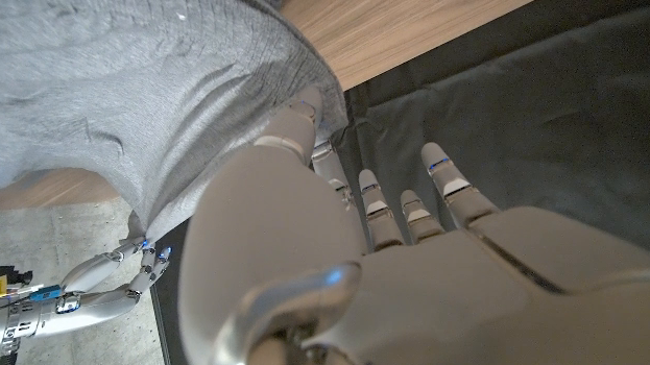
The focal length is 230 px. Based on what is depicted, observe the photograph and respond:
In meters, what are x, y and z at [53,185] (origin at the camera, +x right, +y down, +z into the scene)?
(-0.602, 0.006, 0.509)

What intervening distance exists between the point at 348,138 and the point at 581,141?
0.306 meters

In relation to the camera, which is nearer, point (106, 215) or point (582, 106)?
point (582, 106)

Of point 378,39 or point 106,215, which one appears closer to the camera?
point 378,39

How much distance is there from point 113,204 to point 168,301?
0.359m

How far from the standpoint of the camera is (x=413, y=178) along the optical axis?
14.78 inches

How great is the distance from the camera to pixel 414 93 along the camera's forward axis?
377 mm

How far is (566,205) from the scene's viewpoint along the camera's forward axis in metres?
0.295

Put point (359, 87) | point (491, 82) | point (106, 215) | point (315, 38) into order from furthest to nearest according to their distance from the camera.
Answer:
1. point (106, 215)
2. point (359, 87)
3. point (491, 82)
4. point (315, 38)

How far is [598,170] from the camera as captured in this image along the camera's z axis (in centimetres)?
28.4

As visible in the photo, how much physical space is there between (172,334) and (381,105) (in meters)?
0.847

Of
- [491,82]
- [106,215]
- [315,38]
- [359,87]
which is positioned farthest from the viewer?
[106,215]

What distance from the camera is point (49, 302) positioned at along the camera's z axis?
0.308m

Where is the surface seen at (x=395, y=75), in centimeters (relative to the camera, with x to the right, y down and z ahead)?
(11.7, -16.1, 39.0)

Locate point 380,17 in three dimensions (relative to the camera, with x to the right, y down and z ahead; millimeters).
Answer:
(63, -172, 272)

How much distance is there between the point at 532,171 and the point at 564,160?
0.110ft

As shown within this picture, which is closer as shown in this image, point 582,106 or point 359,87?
point 582,106

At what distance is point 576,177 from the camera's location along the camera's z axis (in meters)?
0.292

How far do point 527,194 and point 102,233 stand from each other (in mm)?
1077

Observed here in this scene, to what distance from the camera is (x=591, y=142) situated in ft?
0.943

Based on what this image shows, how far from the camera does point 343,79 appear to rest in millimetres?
387

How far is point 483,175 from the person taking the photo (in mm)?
335

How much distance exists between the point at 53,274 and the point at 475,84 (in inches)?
42.24
